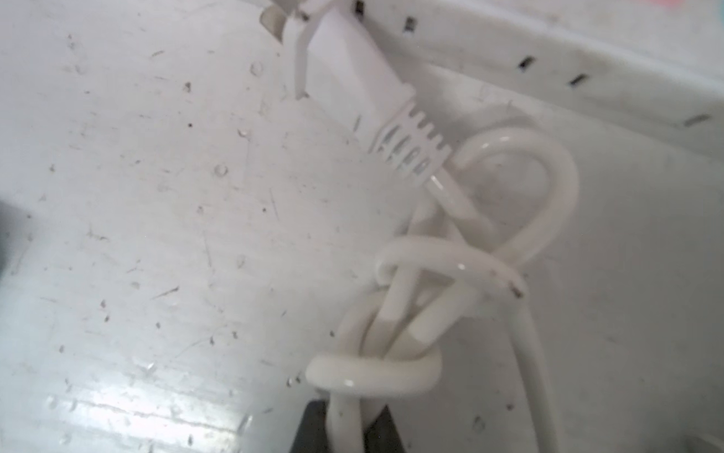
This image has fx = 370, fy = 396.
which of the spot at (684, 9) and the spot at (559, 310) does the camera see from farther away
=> the spot at (559, 310)
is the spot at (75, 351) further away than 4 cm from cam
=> yes
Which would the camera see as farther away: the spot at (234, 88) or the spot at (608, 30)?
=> the spot at (234, 88)
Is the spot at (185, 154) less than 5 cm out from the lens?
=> no
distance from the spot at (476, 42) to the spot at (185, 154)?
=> 8 cm
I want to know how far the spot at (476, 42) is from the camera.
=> 9 cm
